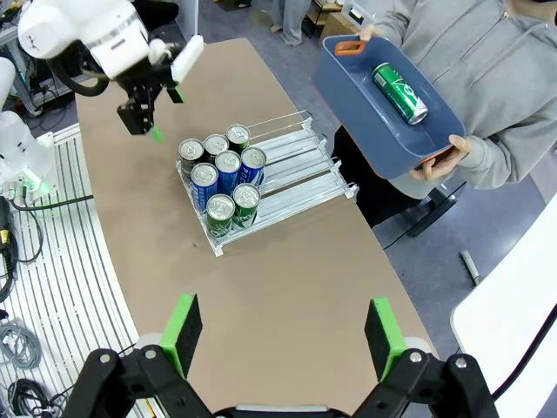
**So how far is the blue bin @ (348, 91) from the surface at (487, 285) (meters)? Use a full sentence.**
distance from the blue bin @ (348, 91) to the surface at (487, 285) is roughly 0.711 metres

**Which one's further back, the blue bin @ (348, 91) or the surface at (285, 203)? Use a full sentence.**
Of the pair the blue bin @ (348, 91) and the surface at (285, 203), the one farther out is the surface at (285, 203).

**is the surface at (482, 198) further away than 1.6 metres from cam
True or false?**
true

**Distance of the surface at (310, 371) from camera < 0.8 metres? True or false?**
true

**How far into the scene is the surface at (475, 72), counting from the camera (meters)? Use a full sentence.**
The camera's distance to the surface at (475, 72) comes out to 0.501 metres.

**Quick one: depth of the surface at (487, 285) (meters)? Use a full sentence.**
The scene depth at the surface at (487, 285) is 0.789 metres.

